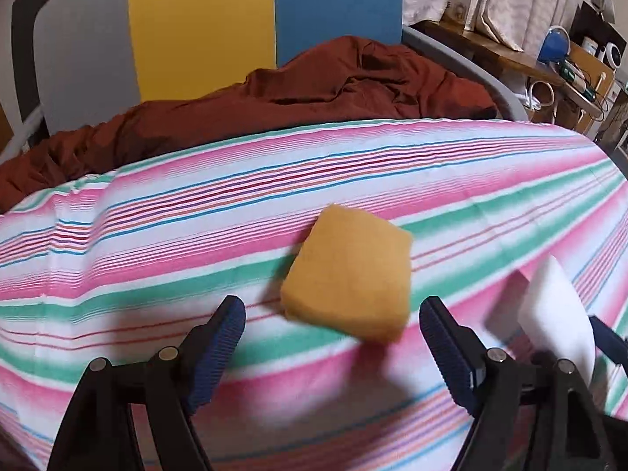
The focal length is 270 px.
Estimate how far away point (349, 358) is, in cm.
12.7
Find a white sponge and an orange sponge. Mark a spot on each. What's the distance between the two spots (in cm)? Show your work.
White sponge: pixel (553, 312), depth: about 11.3 cm
Orange sponge: pixel (348, 274), depth: about 12.1 cm
Offset across the image: about 12.6 cm
Depth offset = 12.1 - 11.3 = 0.8 cm
Distance = sqrt(offset across the image^2 + depth offset^2) = sqrt(12.6^2 + 0.8^2) = 12.6 cm
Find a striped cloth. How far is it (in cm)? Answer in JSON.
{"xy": [161, 225], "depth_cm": 16.3}
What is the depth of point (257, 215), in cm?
17.4
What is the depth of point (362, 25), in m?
0.600
